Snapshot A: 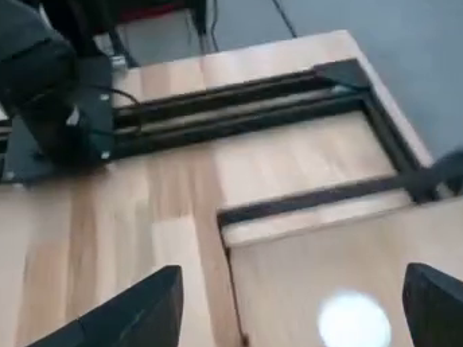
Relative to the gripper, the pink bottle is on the right.
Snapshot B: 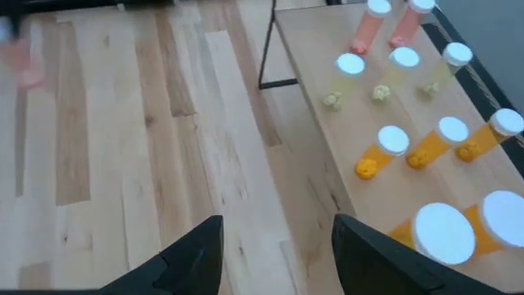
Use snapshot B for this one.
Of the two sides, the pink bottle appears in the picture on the right.
